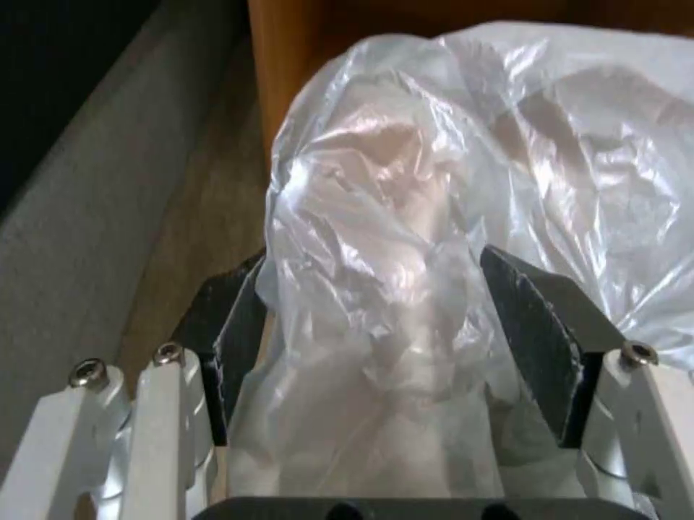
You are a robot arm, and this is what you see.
Quick one: depth of the point at (246, 94)?
A: 121.0 cm B: 56.5 cm
B
what is distance of the point at (3, 434) to the camera
A: 16.7 cm B: 25.5 cm
B
Report the depth value at the point at (500, 125).
A: 29.3 cm B: 61.6 cm C: 13.9 cm D: 6.6 cm
C
Depth estimate for the point at (6, 60), please.
A: 34.5 cm B: 20.9 cm
B
Distance of the point at (395, 130) from the lens?
A: 24.2 cm B: 12.7 cm C: 46.1 cm
B
Distance, the point at (252, 104) to the point at (6, 60)?
A: 36.6 cm B: 18.7 cm C: 9.6 cm
A
